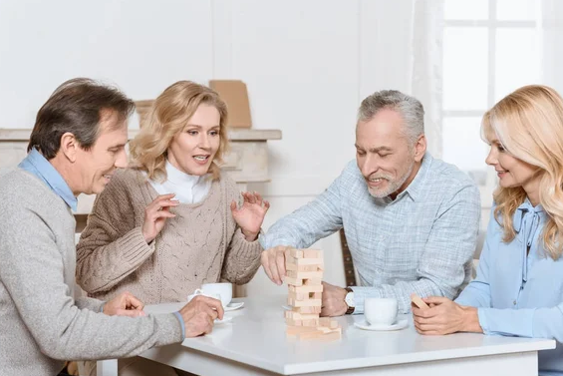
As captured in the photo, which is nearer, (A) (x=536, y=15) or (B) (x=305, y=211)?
(B) (x=305, y=211)

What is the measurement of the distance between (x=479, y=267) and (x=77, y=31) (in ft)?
7.97

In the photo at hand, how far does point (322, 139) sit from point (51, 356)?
283cm

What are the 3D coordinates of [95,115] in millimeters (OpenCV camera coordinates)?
(-459, -179, 2128)

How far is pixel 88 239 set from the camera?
2.87 m

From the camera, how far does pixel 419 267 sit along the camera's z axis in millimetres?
2570

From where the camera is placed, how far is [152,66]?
13.8 ft

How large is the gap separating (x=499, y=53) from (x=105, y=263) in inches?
100

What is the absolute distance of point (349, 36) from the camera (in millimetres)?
4611

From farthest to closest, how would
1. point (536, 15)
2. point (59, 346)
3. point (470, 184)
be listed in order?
point (536, 15) → point (470, 184) → point (59, 346)

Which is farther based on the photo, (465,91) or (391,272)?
(465,91)

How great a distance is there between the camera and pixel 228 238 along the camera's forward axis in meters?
3.01

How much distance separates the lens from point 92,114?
83.6 inches

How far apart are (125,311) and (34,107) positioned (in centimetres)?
206

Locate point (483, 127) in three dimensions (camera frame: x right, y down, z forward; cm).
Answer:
(56, -17, 240)

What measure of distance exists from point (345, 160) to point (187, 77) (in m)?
0.96

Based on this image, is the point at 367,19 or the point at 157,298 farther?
the point at 367,19

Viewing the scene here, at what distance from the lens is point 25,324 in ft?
6.47

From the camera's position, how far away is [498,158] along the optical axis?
2.32 m

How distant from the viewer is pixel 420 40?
4489 mm

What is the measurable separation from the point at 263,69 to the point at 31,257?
2.71 m

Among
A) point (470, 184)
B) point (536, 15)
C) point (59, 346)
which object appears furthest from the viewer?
point (536, 15)

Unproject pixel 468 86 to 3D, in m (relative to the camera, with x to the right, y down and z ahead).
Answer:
(0.97, -0.52, 4.45)
